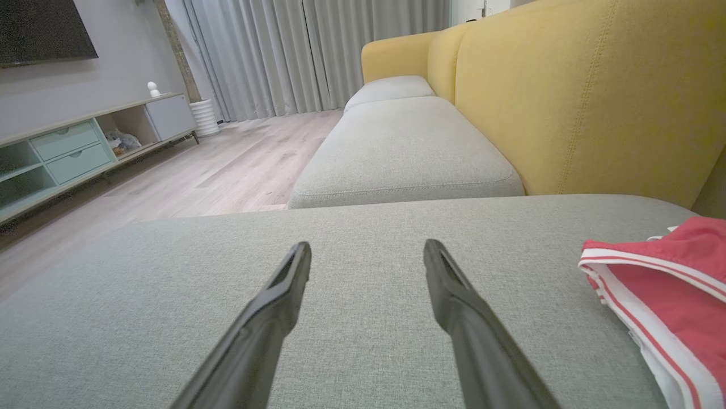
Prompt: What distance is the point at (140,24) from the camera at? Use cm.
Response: approximately 246.9 cm

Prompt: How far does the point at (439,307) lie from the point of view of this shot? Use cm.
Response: approximately 8.8 cm

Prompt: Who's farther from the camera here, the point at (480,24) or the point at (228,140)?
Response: the point at (228,140)

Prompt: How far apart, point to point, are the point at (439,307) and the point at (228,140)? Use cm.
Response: approximately 314.7 cm

